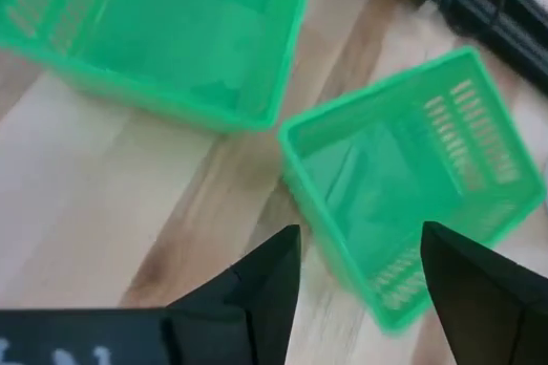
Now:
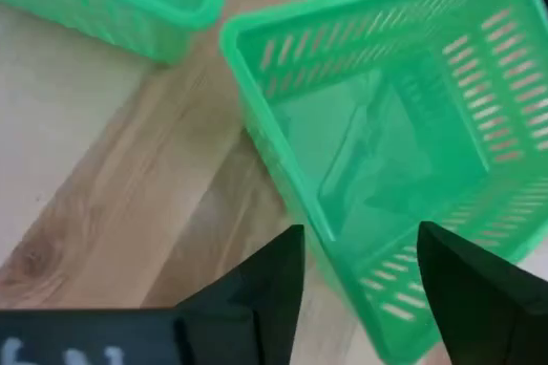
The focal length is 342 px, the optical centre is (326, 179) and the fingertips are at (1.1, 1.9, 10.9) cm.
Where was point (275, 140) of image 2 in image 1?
[308, 188]
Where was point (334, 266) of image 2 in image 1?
[346, 270]
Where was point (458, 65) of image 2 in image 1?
[436, 117]
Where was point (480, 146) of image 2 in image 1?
[455, 178]
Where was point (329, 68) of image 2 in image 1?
[342, 130]
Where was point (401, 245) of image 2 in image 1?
[398, 252]
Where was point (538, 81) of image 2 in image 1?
[493, 132]
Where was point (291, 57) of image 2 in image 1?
[318, 131]
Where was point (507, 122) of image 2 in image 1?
[474, 159]
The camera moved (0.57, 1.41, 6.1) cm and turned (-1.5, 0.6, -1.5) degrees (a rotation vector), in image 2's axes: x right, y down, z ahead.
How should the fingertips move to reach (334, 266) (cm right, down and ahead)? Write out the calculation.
Same point in image 1: (346, 270)
Lens distortion: small
Without the rotation = (346, 270) rotated by (1.5, -0.6, 1.5) degrees = (340, 261)
Parallax in x = 340 − 334 = 6 px, too small to triangulate
Depth by eye ≈ 10.7 cm
Right of the camera = (x − centre x) × depth ÷ focal length = (334 − 326) × 10.7 ÷ 342 = 0.3 cm
Down from the camera = (y − centre y) × depth ÷ focal length = (266 − 179) × 10.7 ÷ 342 = 2.7 cm
Offset = (right, down, depth) − fingertips = (0.3, 2.7, 10.7) − (1.1, 1.9, 10.9) = (-0.8, 0.8, -0.2) cm
If I closed now, would that point be between the fingertips? yes
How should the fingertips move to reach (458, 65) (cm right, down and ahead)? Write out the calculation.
Same point in image 1: (436, 117)
Lens distortion: small
Without the rotation = (436, 117) rotated by (1.5, -0.6, 1.5) degrees = (434, 111)
Parallax in y = 111 − 65 = 46 px
Pixels from centre = 111 − 179 = -68 px
Depth = (focal length × move down − pixels from centre × move ahead) ÷ parallax = (342 × 1.41 − (-68) × 6.1) ÷ 46 = (482.22 − (-414.8)) ÷ 46 = 897.02 ÷ 46 = 19.5 cm
Right of the camera = (x − centre x) × depth ÷ focal length = (458 − 326) × 19.5 ÷ 342 = 7.5 cm
Down from the camera = (y − centre y) × depth ÷ focal length = (65 − 179) × 19.5 ÷ 342 = -6.5 cm
Offset = (right, down, depth) − fingertips = (7.5, -6.5, 19.5) − (1.1, 1.9, 10.9) = (6.4, -8.4, 8.6) cm
If I closed now, would that point be between the fingertips? no
